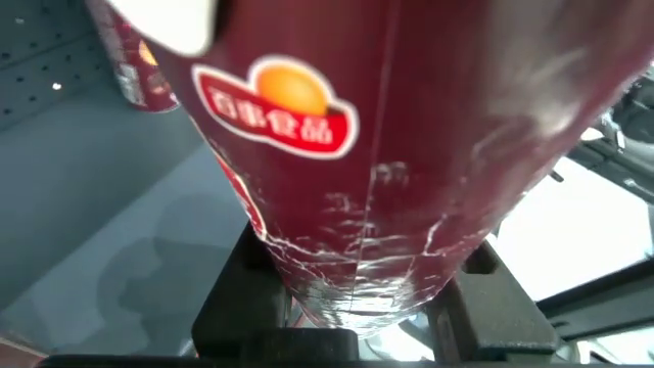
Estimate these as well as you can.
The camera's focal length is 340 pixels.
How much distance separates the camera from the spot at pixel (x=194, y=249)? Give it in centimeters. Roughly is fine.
29

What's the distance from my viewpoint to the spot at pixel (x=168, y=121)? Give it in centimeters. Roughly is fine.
37

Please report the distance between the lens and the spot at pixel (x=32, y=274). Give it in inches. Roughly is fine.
10

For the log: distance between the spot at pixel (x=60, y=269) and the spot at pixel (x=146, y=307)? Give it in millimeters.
71

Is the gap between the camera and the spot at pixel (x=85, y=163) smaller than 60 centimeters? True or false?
True.

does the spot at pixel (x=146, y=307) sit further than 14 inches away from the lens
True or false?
False.

